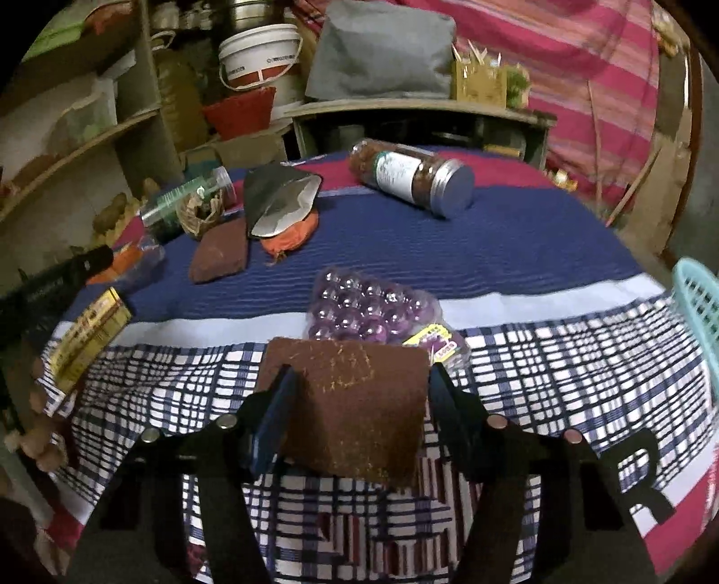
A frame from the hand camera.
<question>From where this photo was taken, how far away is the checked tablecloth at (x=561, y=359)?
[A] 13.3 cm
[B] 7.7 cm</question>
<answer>A</answer>
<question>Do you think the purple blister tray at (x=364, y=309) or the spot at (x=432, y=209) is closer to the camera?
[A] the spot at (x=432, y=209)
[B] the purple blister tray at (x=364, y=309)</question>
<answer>B</answer>
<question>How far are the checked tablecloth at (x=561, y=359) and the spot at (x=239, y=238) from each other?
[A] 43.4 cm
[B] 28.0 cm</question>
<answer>B</answer>
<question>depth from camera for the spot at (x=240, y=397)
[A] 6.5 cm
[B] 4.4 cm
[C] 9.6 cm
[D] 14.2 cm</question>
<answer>D</answer>
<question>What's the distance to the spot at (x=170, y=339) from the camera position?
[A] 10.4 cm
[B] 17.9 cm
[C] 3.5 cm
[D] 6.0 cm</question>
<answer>B</answer>
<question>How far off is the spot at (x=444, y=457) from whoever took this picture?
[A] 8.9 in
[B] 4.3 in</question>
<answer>B</answer>
